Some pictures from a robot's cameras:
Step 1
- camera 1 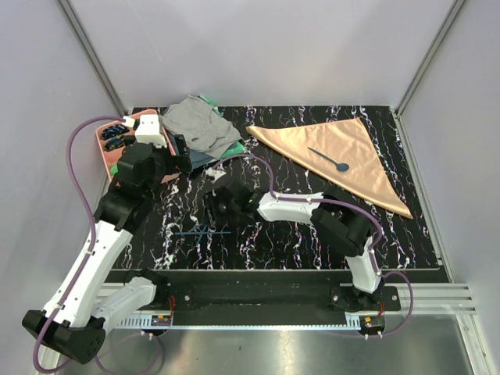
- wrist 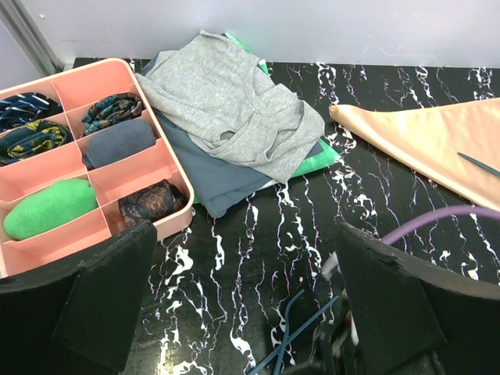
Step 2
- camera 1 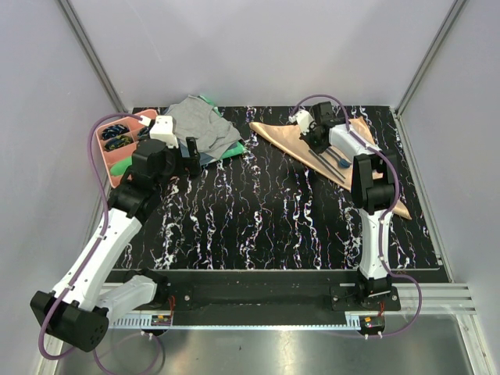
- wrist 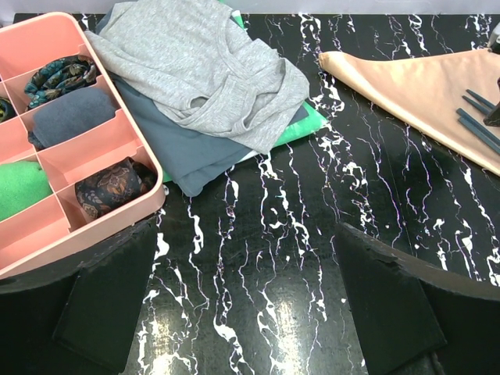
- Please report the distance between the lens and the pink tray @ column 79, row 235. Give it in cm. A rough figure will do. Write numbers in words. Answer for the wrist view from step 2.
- Thirty-two centimetres
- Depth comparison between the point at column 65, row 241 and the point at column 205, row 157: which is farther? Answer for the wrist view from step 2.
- The point at column 205, row 157
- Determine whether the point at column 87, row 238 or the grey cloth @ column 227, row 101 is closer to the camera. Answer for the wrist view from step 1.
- The point at column 87, row 238
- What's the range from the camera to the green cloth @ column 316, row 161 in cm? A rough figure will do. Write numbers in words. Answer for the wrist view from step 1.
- Fifty centimetres
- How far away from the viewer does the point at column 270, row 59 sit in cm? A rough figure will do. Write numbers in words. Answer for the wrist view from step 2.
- Forty-six centimetres
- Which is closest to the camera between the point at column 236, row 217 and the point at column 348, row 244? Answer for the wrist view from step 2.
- The point at column 348, row 244
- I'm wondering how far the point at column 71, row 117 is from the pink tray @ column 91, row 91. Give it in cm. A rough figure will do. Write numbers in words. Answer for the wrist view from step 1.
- Eight centimetres
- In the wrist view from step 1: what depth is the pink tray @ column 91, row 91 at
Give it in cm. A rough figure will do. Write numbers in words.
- Fifty-two centimetres
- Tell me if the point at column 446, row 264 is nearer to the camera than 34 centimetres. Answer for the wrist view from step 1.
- No
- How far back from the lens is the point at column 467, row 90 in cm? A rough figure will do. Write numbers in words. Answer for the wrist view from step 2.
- Fifty-three centimetres
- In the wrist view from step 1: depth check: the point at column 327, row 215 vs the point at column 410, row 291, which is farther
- The point at column 327, row 215
